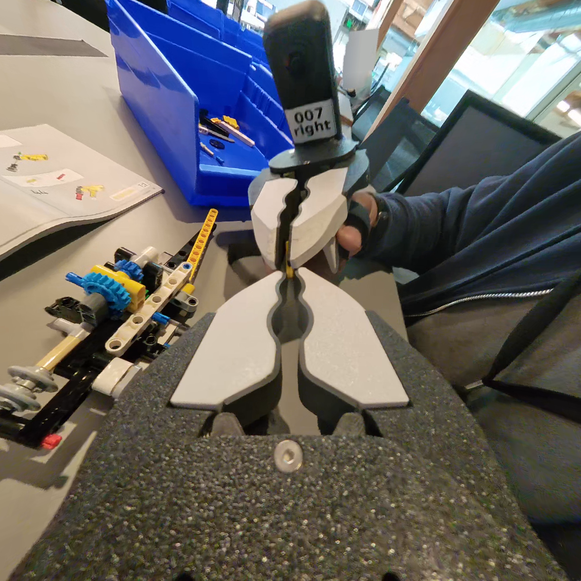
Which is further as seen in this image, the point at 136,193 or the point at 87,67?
the point at 87,67

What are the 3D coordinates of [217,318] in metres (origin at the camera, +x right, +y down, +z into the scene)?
(-0.028, 0.011, 0.092)

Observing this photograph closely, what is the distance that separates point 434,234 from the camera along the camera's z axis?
0.33 metres

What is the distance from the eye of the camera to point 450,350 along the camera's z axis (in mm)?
272

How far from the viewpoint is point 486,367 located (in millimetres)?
234

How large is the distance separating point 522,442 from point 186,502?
10.10 inches

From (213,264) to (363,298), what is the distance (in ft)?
0.58

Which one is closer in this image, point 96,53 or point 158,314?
point 158,314

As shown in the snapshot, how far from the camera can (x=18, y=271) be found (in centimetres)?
15.5

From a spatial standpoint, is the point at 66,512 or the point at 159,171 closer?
the point at 66,512

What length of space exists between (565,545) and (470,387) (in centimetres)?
10.6

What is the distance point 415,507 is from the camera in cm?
4.3

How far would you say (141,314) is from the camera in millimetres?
132

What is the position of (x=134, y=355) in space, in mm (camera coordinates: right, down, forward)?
(-94, 39, 146)

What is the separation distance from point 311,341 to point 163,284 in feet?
0.36

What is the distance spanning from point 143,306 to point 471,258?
0.34 m

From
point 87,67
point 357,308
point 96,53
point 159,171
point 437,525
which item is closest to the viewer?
point 437,525

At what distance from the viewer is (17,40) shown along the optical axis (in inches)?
12.90

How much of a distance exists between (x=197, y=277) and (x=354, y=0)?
252.35 inches

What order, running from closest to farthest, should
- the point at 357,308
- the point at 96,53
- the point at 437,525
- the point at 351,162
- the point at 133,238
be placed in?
1. the point at 437,525
2. the point at 357,308
3. the point at 351,162
4. the point at 133,238
5. the point at 96,53

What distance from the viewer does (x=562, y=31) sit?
299.1 cm

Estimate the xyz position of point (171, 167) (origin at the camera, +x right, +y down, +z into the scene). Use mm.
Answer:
(-135, -139, 275)

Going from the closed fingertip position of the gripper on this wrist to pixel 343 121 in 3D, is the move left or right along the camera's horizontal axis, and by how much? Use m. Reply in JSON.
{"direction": "right", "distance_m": 0.321}

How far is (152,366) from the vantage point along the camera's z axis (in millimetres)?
73

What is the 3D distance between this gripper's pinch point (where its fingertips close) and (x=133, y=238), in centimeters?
15.4

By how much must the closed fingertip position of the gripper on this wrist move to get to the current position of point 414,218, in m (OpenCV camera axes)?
(0.161, -0.084, 0.171)

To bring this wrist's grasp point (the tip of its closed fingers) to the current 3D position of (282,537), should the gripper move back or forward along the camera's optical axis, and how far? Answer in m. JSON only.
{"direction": "back", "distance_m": 0.104}
